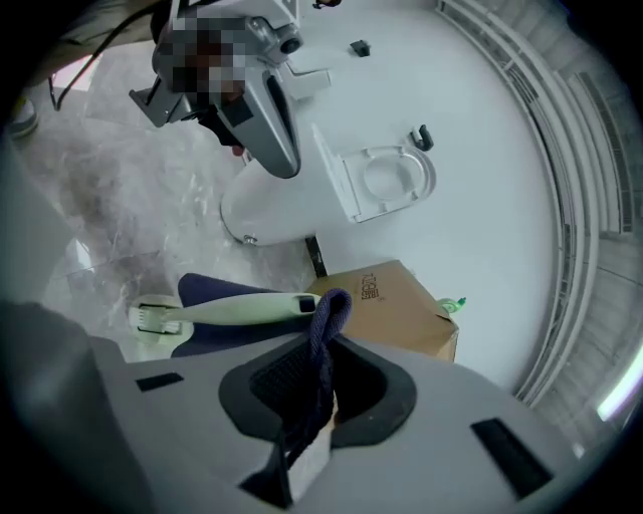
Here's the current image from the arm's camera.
From the camera's viewpoint, is the spot at column 363, row 175 closer in than the spot at column 452, row 329?
Nope
Find any cloth. Give the pixel, then the depth in centimeters.
column 324, row 342, 9 centimeters
